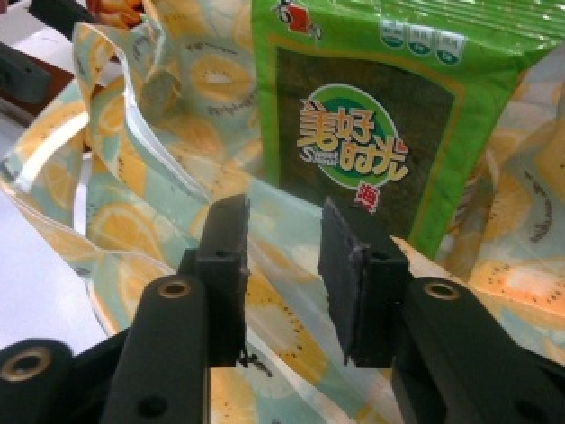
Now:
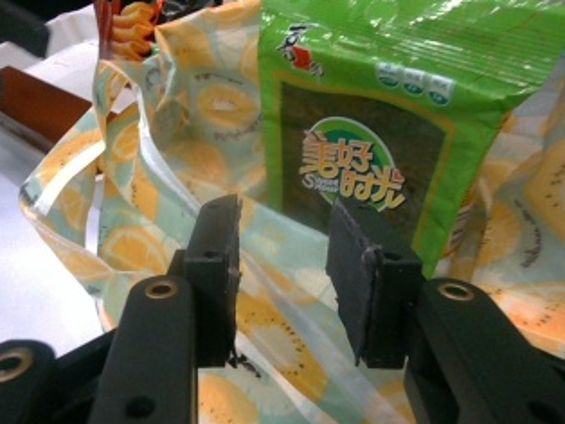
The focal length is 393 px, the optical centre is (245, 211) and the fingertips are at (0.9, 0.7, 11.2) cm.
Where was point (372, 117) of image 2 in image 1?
[374, 82]
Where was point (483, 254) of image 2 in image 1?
[489, 229]
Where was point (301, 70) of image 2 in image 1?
[298, 33]
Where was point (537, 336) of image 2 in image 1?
[546, 313]
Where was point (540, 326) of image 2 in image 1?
[551, 302]
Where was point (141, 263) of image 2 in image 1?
[131, 242]
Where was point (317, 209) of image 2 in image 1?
[316, 183]
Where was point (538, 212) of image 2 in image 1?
[550, 184]
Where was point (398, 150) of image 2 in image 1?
[402, 117]
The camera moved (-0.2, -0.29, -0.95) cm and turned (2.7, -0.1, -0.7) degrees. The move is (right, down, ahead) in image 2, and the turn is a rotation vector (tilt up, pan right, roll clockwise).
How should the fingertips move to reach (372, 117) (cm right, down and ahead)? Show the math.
In image 1: (374, 82)
Lens distortion: small
Without the rotation = (374, 82) rotated by (-2.7, 0.1, 0.7) degrees = (374, 104)
Disparity in y = 104 − 117 = -13 px
Pixels from centre = 104 − 211 = -107 px
Depth = (focal length × move down − pixels from centre × move ahead) ÷ disparity = (393 × (-0.29) − (-107) × (-0.95)) ÷ (-13) = (-113.97 − 101.65) ÷ (-13) = -215.62 ÷ (-13) = 16.6 cm
Right of the camera = (x − centre x) × depth ÷ focal length = (372 − 245) × 16.6 ÷ 393 = 5.4 cm
Down from the camera = (y − centre y) × depth ÷ focal length = (117 − 211) × 16.6 ÷ 393 = -4.0 cm
Offset = (right, down, depth) − fingertips = (5.4, -4.0, 16.6) − (0.9, 0.7, 11.2) = (4.5, -4.7, 5.4) cm
Between the fingers? no
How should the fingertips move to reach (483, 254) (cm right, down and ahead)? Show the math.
In image 1: (489, 229)
Lens distortion: small
Without the rotation = (489, 229) rotated by (-2.7, 0.1, 0.7) degrees = (490, 251)
Disparity in x = 490 − 483 = 7 px, too small to triangulate
Depth ≈ 19.2 cm
Right of the camera = (x − centre x) × depth ÷ focal length = (483 − 245) × 19.2 ÷ 393 = 11.6 cm
Down from the camera = (y − centre y) × depth ÷ focal length = (254 − 211) × 19.2 ÷ 393 = 2.1 cm
Offset = (right, down, depth) − fingertips = (11.6, 2.1, 19.2) − (0.9, 0.7, 11.2) = (10.7, 1.4, 8.0) cm
Between the fingers? no
